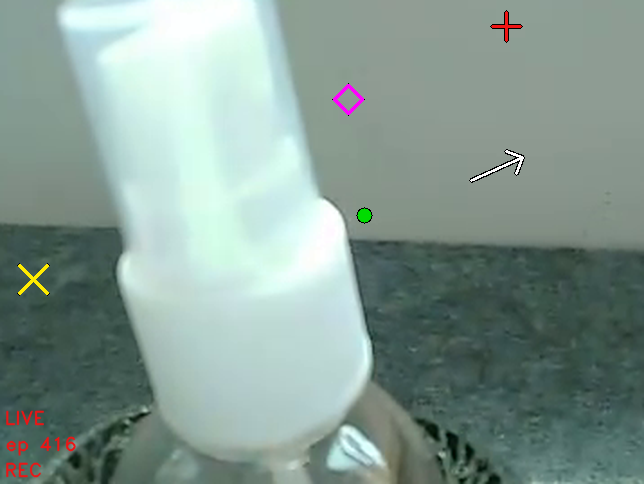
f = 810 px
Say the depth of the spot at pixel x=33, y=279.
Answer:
289 mm.
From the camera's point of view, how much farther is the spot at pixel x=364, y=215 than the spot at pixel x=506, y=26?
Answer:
42 mm.
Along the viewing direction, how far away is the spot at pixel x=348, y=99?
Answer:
283 mm.
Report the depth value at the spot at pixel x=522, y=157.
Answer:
291 mm.
